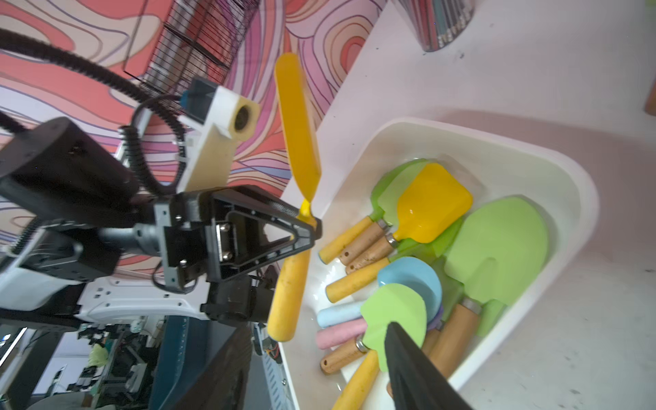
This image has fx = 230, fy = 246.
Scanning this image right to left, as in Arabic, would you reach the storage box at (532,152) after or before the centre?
before
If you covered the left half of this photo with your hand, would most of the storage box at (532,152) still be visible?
yes
